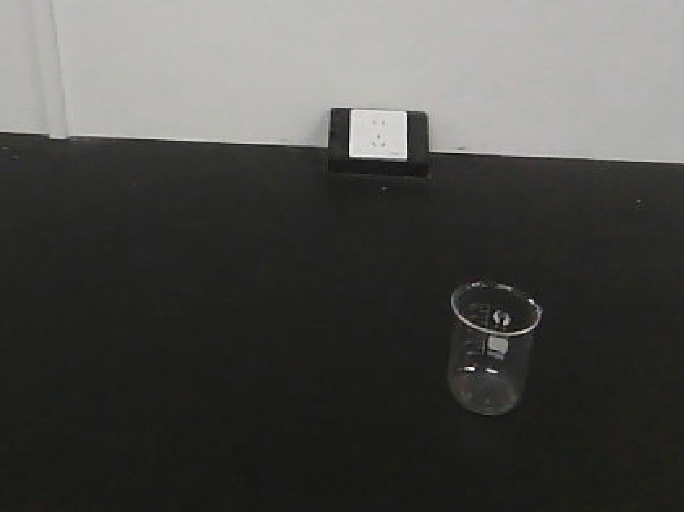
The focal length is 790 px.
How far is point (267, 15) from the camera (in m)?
1.16
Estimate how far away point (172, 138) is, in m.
1.25
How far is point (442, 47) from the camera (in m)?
1.15
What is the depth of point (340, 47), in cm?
116.3
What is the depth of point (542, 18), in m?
1.13
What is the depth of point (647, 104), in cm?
117.2
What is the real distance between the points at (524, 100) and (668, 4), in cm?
23.5
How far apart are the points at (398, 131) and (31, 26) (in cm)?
57.5
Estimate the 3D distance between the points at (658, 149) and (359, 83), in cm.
47.1
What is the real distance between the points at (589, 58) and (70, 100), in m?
0.79
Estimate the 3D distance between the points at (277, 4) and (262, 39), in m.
0.06
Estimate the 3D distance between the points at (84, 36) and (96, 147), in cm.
18.2
